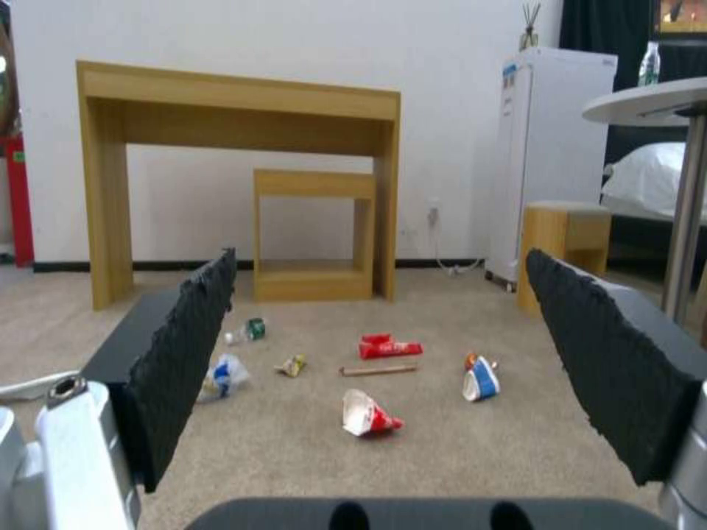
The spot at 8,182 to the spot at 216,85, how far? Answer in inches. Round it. About 60 in apart.
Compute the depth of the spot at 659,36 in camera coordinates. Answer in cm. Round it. Maybe 113 cm.
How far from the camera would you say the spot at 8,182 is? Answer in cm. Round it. The camera is 204 cm from the spot at 8,182.
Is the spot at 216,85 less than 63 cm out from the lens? No
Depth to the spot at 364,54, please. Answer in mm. The depth is 2285 mm.
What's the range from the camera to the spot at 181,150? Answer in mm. 2120 mm or so.
